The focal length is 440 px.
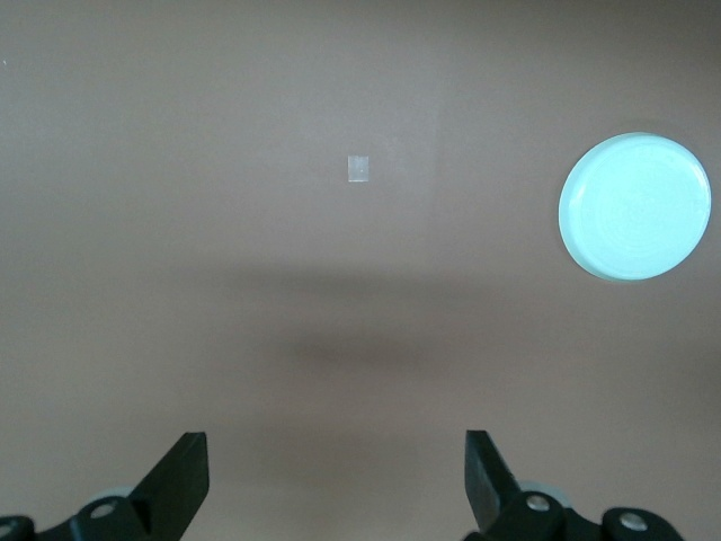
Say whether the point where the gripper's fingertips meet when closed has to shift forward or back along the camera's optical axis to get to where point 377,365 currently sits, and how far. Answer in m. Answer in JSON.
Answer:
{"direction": "forward", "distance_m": 0.398}

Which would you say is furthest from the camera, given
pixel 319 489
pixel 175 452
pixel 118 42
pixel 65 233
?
pixel 319 489

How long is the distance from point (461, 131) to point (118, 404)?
0.559 metres

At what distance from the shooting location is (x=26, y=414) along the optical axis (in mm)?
576

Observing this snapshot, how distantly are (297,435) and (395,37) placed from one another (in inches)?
19.98

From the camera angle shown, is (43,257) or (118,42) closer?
(118,42)

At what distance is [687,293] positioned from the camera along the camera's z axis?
0.546m

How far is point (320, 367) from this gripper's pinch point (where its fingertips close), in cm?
40.5

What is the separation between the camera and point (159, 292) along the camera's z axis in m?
0.548

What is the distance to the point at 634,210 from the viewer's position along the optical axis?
514mm

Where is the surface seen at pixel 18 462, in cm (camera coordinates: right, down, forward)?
(-46.8, 25.4, 58.8)

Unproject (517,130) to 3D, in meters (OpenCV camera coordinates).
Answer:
(0.182, -0.172, 0.514)

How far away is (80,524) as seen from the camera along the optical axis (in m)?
0.100

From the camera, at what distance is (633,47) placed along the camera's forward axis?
49.8 cm

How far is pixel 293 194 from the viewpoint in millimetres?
527

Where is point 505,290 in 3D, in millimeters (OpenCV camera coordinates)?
(177, 19, 546)

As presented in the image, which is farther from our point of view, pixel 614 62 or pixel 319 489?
pixel 319 489

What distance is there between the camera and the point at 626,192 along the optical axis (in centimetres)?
51.0

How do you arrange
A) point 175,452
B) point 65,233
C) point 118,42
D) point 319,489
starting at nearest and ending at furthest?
point 175,452 → point 118,42 → point 65,233 → point 319,489

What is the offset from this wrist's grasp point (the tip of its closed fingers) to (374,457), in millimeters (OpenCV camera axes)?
(24, 181, 419)

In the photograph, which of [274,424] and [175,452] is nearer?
[175,452]

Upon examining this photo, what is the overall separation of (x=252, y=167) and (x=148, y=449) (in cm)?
40.1

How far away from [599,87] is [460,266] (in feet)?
0.864

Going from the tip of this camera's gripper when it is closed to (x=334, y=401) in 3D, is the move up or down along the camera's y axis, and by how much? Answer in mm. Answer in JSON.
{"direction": "down", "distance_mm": 103}

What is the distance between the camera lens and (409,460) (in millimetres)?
584

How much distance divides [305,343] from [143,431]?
253 mm

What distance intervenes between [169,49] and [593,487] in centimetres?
77.4
